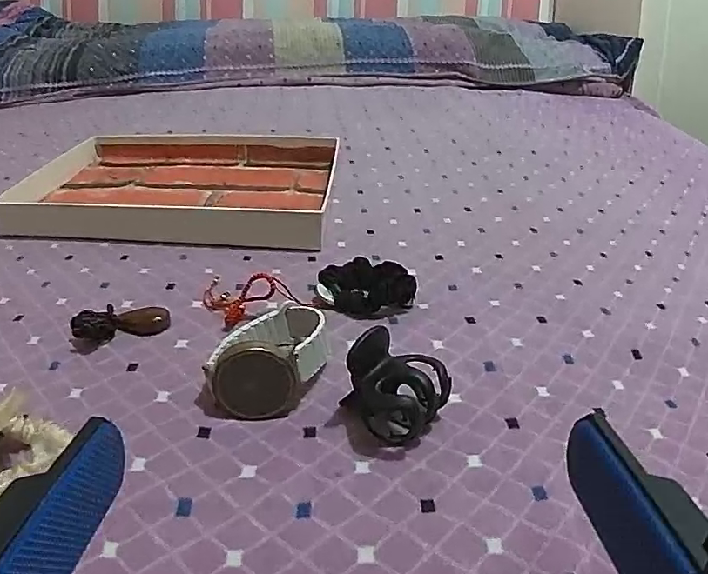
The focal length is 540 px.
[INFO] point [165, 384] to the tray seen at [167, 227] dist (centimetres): 19.7
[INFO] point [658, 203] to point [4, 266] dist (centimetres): 71.1
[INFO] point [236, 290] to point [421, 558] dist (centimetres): 24.4
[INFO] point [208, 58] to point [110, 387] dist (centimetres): 105.4
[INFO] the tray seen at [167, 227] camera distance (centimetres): 44.0
